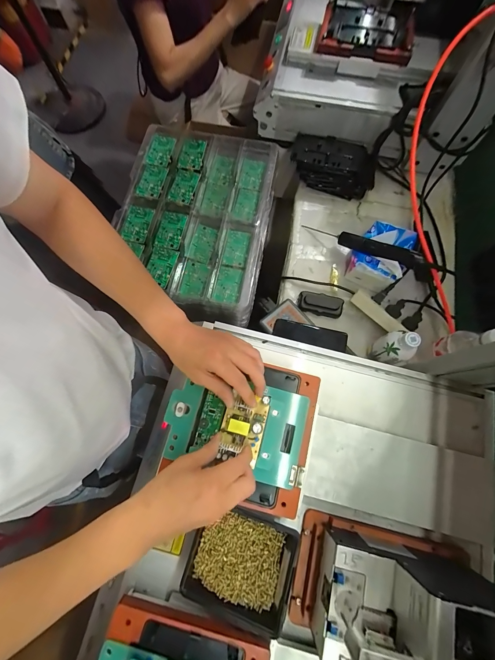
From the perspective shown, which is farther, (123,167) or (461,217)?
(123,167)

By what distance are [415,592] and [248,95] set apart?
1646mm

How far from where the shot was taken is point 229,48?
3.867ft

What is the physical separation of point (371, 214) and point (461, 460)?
612mm

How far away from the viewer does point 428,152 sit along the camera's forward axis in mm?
674

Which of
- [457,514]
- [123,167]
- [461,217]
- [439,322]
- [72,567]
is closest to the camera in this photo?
[72,567]

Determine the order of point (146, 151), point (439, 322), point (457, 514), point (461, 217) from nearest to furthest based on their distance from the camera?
point (457, 514), point (439, 322), point (146, 151), point (461, 217)

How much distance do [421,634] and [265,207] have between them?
786mm

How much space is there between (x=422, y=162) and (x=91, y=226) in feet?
2.60

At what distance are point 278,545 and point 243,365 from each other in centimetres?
26.6

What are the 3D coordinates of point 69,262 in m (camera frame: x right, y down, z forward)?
(-0.252, -0.095, 0.396)

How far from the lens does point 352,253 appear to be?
0.68 metres

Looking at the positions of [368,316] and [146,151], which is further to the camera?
[146,151]

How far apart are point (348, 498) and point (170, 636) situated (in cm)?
28.5

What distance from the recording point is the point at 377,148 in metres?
0.76

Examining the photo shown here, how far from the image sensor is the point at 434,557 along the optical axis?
1.274 feet

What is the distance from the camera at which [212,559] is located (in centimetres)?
39.0

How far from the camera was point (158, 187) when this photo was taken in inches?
28.57

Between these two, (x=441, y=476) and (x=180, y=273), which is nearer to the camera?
(x=441, y=476)

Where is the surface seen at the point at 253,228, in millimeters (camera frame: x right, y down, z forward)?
(15, -260, 722)

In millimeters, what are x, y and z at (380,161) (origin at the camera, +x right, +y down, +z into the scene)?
(374, -472, 786)

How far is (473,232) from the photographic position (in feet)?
3.39

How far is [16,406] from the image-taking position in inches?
10.00
